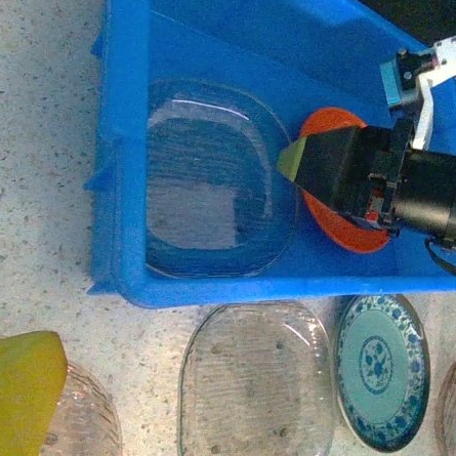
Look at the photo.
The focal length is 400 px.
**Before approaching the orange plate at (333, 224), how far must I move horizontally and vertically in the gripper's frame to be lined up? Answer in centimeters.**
Right by 7 cm / down by 11 cm

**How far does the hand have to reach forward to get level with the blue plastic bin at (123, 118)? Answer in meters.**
0.11 m

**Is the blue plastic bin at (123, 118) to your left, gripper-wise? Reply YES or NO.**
YES

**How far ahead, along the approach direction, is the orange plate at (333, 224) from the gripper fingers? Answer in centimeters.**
27 cm

